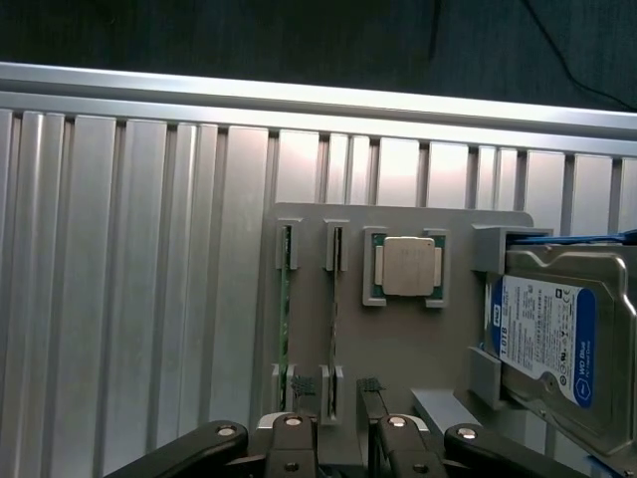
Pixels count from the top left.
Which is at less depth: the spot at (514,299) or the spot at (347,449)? The spot at (514,299)
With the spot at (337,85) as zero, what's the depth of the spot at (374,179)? Approximately -84.9 centimetres
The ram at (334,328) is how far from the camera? Approximately 29.5 centimetres
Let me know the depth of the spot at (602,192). Approximately 31.7 centimetres
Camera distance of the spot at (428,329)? Approximately 30.3 centimetres
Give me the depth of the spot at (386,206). Approximately 30.4 centimetres
